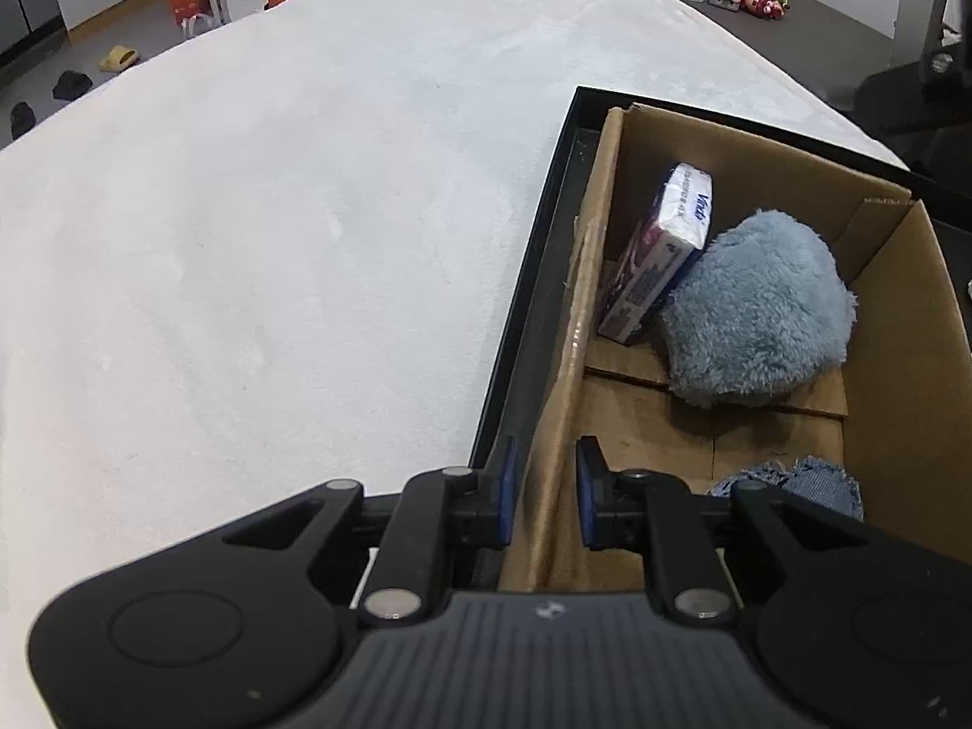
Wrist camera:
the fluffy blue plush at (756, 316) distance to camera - 17.5 cm
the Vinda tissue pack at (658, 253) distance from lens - 19.4 cm
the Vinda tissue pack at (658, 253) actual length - 8.5 cm
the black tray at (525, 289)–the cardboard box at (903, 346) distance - 17.7 cm
